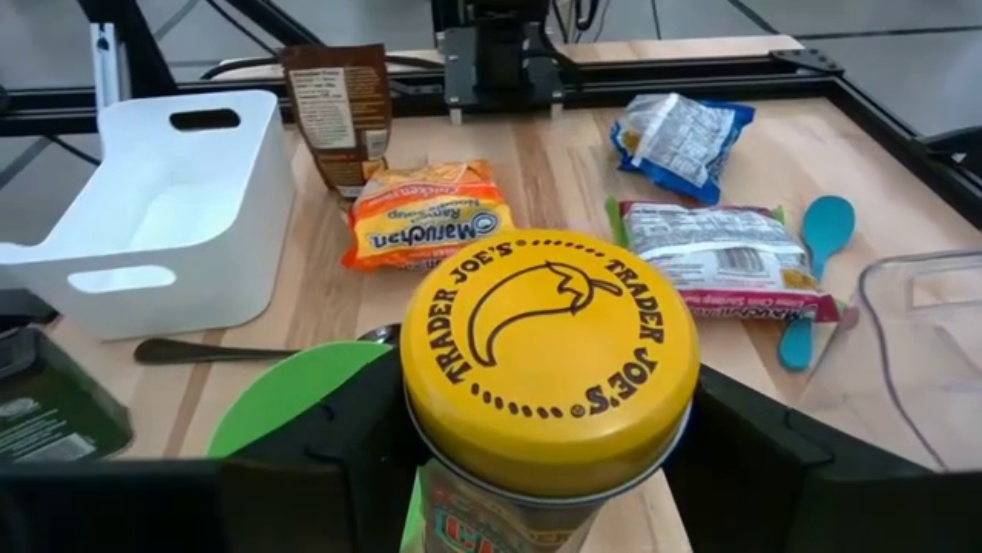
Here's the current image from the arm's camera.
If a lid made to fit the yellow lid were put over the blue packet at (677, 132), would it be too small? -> yes
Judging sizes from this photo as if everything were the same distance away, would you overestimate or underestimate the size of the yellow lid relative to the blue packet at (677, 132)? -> overestimate
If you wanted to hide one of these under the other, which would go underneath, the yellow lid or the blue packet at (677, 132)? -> the yellow lid
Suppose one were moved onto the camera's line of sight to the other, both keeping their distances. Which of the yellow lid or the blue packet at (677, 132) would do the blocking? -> the yellow lid
